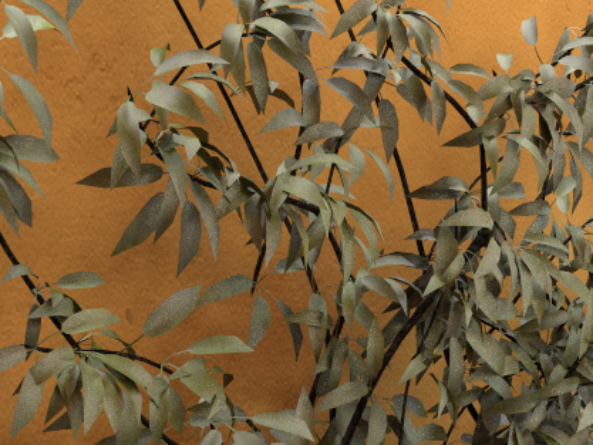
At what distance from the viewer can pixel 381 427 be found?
147 cm

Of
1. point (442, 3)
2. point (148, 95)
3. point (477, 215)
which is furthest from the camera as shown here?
point (442, 3)

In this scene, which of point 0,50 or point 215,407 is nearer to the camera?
point 215,407

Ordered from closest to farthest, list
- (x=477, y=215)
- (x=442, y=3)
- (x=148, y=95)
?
(x=148, y=95) → (x=477, y=215) → (x=442, y=3)

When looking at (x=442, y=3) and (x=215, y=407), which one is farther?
(x=442, y=3)

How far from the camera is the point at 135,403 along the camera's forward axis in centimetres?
125

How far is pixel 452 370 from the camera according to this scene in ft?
4.91

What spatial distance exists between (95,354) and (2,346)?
0.19m

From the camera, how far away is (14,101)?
1.54 meters

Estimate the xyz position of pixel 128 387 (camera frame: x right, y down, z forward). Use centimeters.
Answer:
(-17, 16, 125)

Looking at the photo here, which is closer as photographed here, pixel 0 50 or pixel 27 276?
pixel 27 276

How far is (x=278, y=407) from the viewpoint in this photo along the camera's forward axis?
1723mm

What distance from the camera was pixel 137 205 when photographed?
1.62m

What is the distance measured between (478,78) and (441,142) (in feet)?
0.42

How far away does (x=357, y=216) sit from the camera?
4.82 ft

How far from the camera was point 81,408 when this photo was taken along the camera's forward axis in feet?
4.01

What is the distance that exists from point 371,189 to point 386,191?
26mm

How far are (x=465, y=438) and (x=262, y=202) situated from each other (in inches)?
19.9

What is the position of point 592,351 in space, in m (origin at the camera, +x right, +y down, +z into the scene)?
(0.40, 0.17, 1.67)

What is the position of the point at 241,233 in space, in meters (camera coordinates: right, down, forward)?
(-0.07, 0.02, 1.70)

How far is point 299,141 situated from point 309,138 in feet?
0.04

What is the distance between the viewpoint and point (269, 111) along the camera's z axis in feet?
5.71

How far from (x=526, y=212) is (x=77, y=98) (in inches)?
23.8
